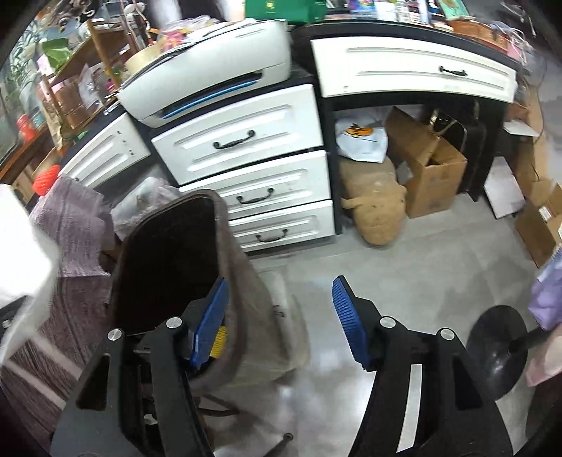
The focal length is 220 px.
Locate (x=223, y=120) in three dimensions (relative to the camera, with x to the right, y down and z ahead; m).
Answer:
(-0.138, -0.253, 0.456)

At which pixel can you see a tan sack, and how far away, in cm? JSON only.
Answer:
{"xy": [376, 200], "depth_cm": 65.3}

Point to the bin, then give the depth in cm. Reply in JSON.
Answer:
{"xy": [224, 218], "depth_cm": 28.0}

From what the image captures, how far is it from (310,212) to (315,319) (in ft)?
1.152

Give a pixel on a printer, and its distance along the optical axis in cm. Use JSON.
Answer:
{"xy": [210, 74], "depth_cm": 34.1}

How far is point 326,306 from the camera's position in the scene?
2.253 feet

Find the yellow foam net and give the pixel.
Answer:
[218,343]

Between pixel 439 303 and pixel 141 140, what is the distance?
105.2 cm

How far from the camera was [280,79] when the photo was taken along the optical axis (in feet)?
1.295

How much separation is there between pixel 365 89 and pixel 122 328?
663 mm

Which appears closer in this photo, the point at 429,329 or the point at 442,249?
the point at 429,329

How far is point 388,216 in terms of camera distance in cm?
65.2

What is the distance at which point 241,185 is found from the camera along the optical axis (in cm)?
59.9

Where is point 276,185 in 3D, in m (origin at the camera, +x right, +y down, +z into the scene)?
(-0.014, -0.118, 0.604)

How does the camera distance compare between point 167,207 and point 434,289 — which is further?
point 434,289

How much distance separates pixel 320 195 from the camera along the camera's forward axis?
642 mm

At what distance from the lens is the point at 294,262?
0.822 meters

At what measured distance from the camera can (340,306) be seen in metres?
0.101

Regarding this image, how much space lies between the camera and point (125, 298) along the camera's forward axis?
0.259 m

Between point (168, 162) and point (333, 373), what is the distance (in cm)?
78.7
